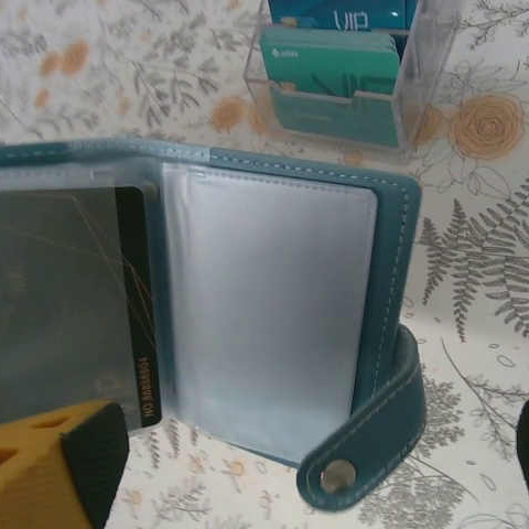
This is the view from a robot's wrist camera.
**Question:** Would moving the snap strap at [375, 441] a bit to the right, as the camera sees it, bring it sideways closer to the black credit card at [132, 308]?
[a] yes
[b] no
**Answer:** b

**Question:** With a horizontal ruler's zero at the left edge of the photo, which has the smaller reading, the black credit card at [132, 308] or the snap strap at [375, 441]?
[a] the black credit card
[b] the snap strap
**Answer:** a

